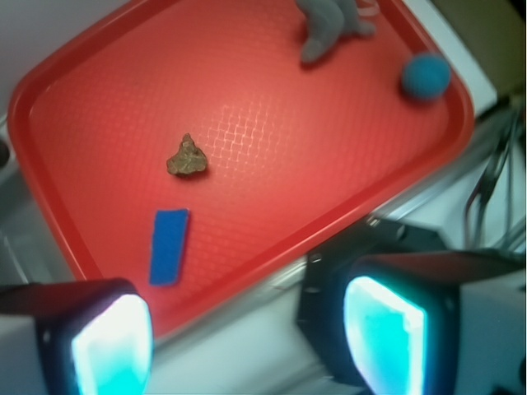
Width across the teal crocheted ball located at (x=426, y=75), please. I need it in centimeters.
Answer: 4.3 cm
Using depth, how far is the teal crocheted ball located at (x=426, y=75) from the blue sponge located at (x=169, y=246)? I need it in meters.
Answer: 0.282 m
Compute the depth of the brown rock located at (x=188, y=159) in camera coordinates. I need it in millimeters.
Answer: 237 mm
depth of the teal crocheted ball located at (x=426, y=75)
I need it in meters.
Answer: 0.232 m
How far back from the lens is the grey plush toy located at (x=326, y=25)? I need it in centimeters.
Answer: 22.8 cm
